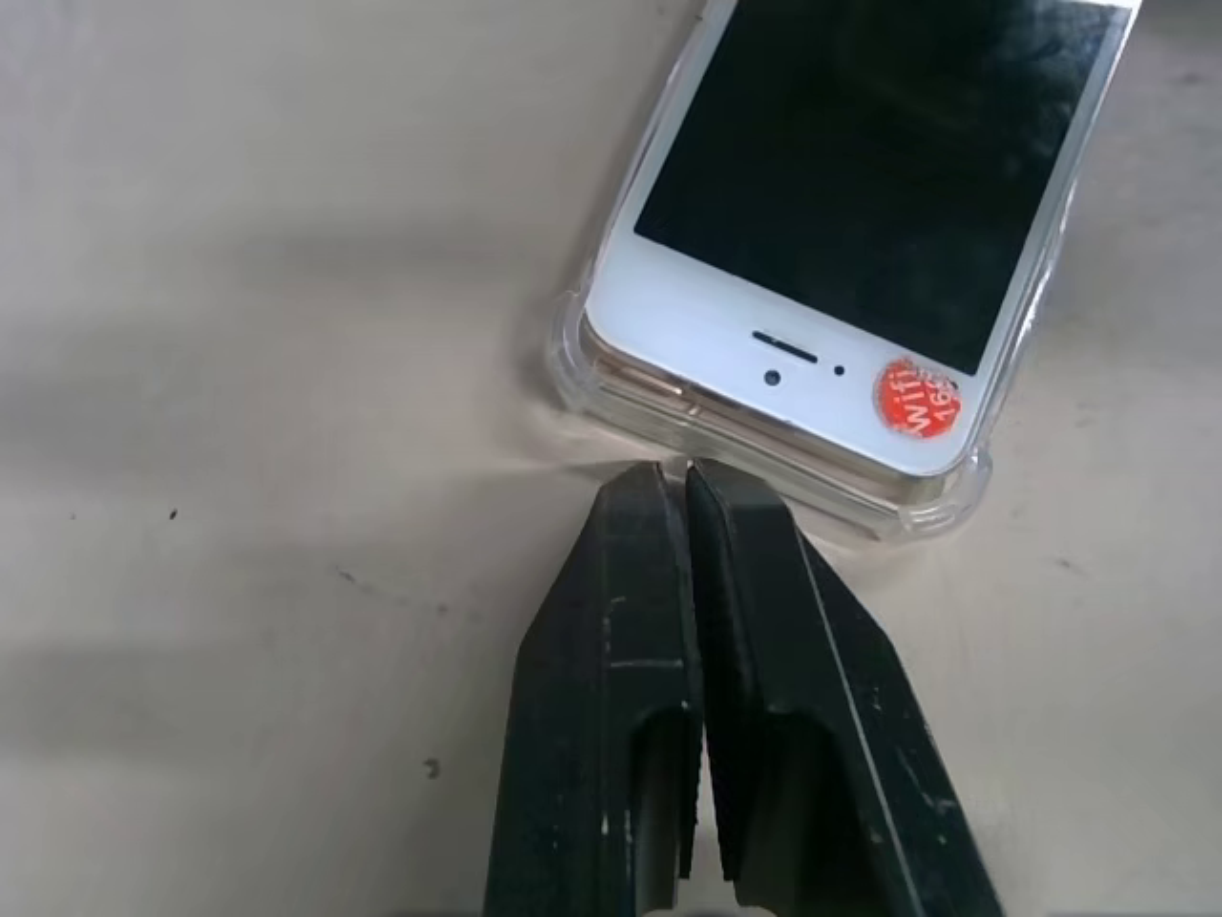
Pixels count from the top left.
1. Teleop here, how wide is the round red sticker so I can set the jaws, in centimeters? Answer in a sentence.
Edge to edge, the round red sticker spans 1.1 centimetres.
